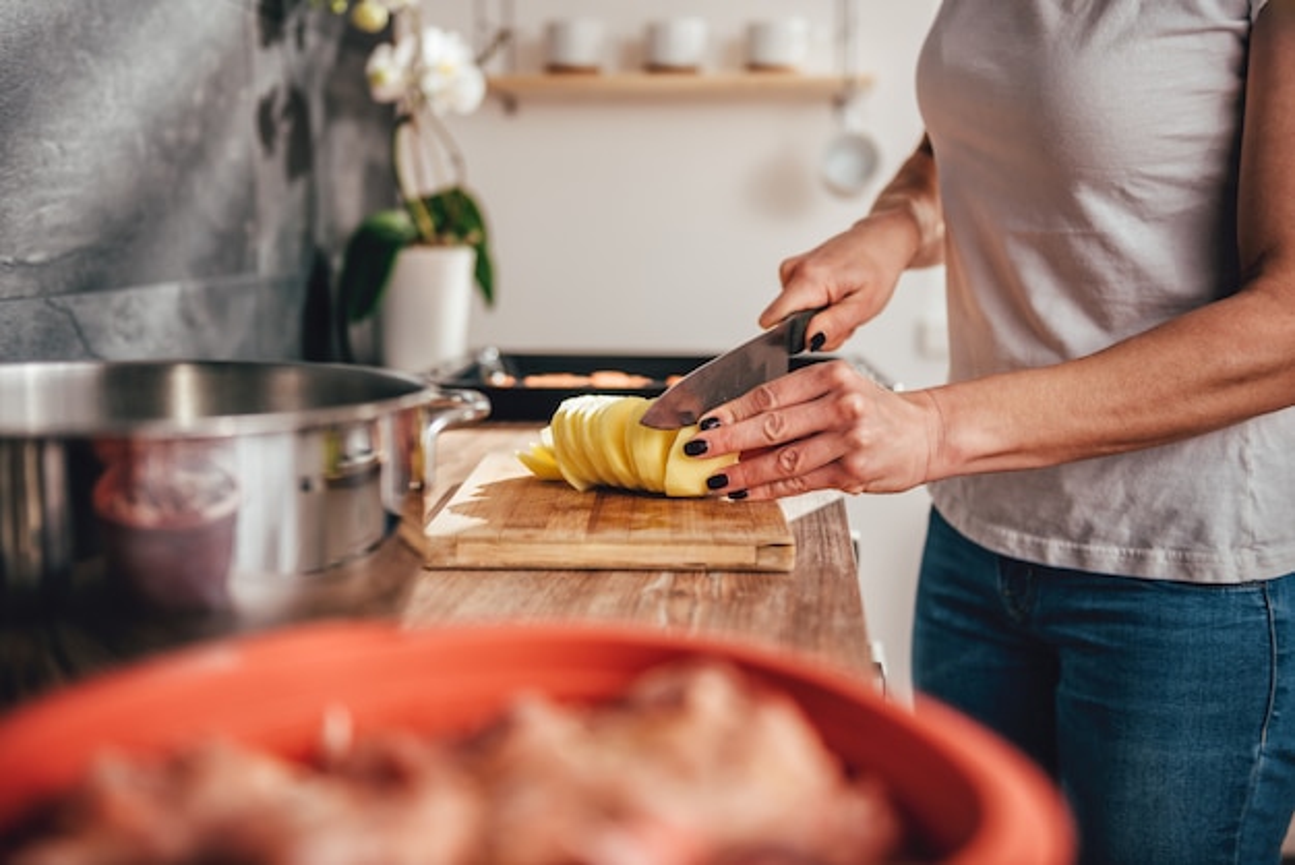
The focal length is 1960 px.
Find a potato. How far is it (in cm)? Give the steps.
Location: (617, 450)
Edge pixels: (540, 435), (731, 464)
Size in pixels = sqrt((731 - 540)^2 + (464 - 435)^2) = 193 px
Real size: about 13.2 cm
Distance from the camera = focal length * real size / size in pixels = 1960 * 13.2 / 193 = 134.1 cm
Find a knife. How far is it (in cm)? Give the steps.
Location: (731, 375)
Edge pixels: (644, 425), (820, 311)
Size in pixels = sqrt((820 - 644)^2 + (425 - 311)^2) = 210 px
Real size: about 14.1 cm
Distance from the camera = focal length * real size / size in pixels = 1960 * 14.1 / 210 = 131.6 cm
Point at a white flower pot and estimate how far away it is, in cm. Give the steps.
Location: (427, 307)
Edge pixels: (406, 371), (447, 247)
Size in pixels = sqrt((447 - 406)^2 + (371 - 247)^2) = 131 px
Real size: about 14.5 cm
Distance from the camera = focal length * real size / size in pixels = 1960 * 14.5 / 131 = 216.9 cm
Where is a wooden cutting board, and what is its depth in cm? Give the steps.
Location: (600, 528)
Edge pixels: (431, 520), (791, 541)
Size in pixels = sqrt((791 - 431)^2 + (541 - 520)^2) = 361 px
Real size: about 22.9 cm
Distance from the camera = focal length * real size / size in pixels = 1960 * 22.9 / 361 = 124.3 cm
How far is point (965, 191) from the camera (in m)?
1.436
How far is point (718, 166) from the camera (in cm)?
262.0
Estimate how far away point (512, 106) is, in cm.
263.3
